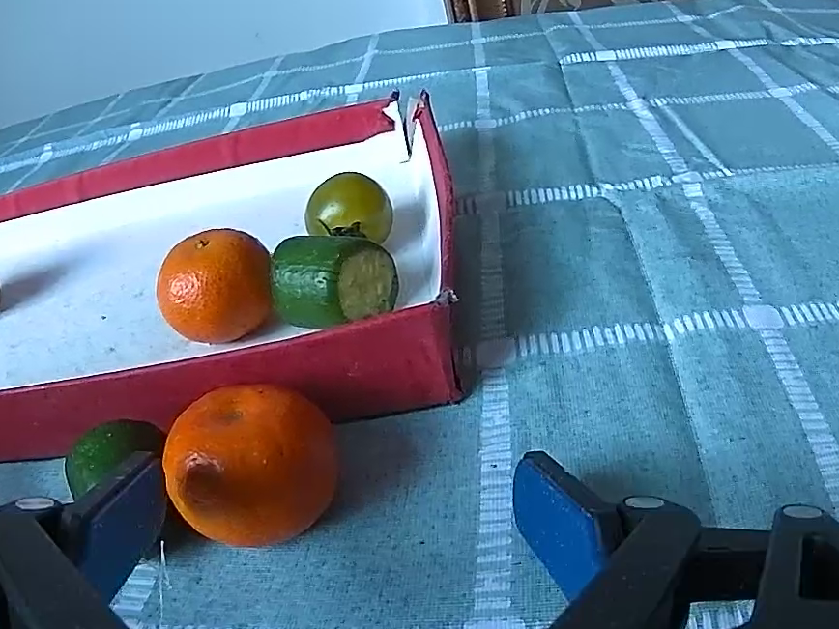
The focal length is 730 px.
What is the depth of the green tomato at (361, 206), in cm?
28.1
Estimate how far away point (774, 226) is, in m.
0.236
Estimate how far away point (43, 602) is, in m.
0.067
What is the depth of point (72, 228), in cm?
36.9
